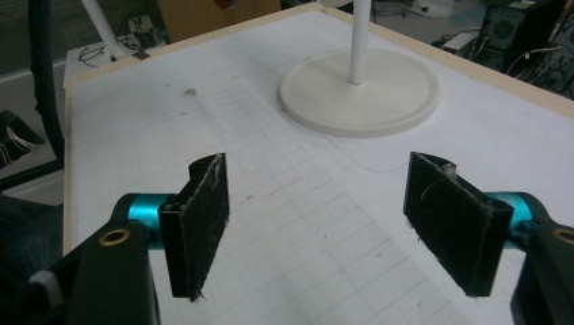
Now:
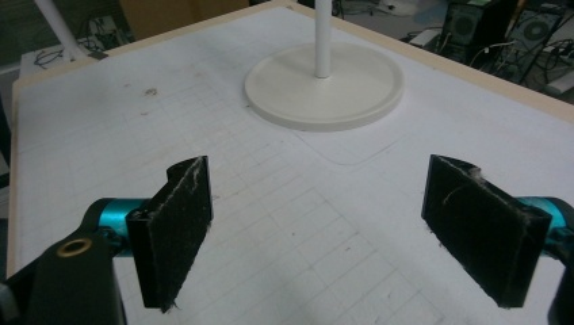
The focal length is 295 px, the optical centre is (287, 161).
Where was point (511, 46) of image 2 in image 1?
[554, 52]
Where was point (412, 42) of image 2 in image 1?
[445, 46]
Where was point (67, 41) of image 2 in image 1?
[108, 39]
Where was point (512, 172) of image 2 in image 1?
[552, 188]
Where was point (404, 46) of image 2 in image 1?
[439, 53]
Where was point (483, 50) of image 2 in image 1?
[524, 56]
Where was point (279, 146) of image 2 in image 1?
[312, 151]
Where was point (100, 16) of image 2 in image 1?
[139, 16]
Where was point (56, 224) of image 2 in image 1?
[105, 213]
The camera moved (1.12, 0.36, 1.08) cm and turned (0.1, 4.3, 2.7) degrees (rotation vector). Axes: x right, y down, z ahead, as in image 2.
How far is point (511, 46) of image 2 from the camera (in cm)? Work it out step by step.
In image 1: (554, 52)
Lens distortion: small
Corrected for the turn = (554, 52) rotated by (-0.1, -4.3, -2.7) degrees = (511, 48)
Shift in y = 48 − 46 = 2 px, too small to triangulate
Depth ≈ 133.6 cm
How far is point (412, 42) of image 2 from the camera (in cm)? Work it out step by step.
In image 1: (445, 46)
Lens distortion: small
Corrected for the turn = (445, 46) rotated by (-0.1, -4.3, -2.7) degrees = (412, 44)
Shift in y = 44 − 42 = 2 px, too small to triangulate
Depth ≈ 159.2 cm
